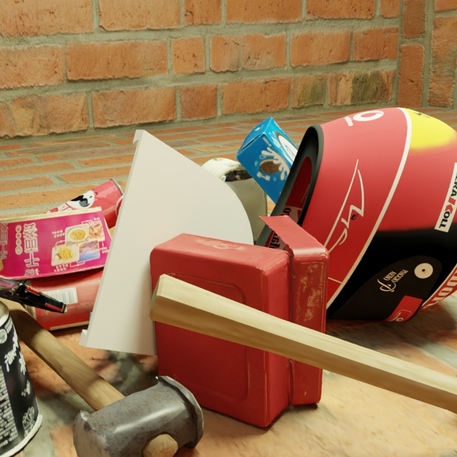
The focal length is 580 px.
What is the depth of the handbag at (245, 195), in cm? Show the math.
Endpoints: (206, 161), (259, 234)
Real size ≈ 15.1 cm
Size in the image = √((259 − 206)² + (234 − 161)²) = 90 px
Depth = focal length × real size / size in the image = 580 × 15.1 / 90 = 97.3 cm
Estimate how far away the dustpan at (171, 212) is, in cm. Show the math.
Endpoints: (159, 139), (103, 350)
Real size ≈ 22.9 cm
Size in the image = √((159 − 103)² + (350 − 139)²) = 218 px
Depth = focal length × real size / size in the image = 580 × 22.9 / 218 = 60.9 cm
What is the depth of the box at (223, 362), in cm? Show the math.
Endpoints: (264, 217), (264, 426)
Real size ≈ 19.4 cm
Size in the image = 426 − 217 = 209 px
Depth = focal length × real size / size in the image = 580 × 19.4 / 209 = 53.8 cm
